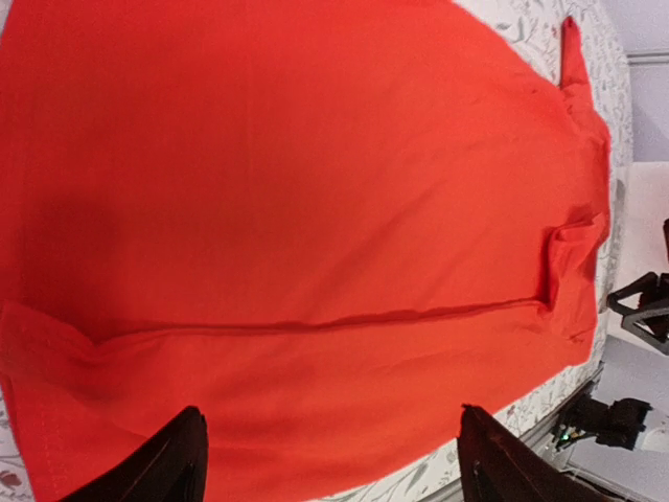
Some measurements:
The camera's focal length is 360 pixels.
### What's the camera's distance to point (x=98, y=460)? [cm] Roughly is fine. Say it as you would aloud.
eleven centimetres

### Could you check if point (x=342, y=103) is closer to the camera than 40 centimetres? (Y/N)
Y

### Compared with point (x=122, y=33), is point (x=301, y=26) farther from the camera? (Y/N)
Y

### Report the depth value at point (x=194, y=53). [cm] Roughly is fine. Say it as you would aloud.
eleven centimetres

